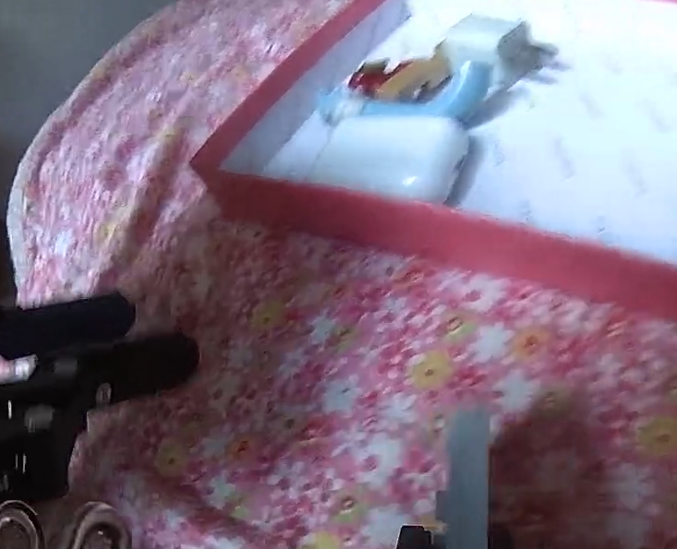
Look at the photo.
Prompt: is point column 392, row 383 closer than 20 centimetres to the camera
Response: yep

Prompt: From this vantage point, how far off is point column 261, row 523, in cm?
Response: 15.1 centimetres

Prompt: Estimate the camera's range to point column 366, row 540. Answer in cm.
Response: 13.7 centimetres

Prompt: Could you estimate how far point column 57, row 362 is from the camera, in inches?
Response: 5.5 inches

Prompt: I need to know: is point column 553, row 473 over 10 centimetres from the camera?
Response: yep

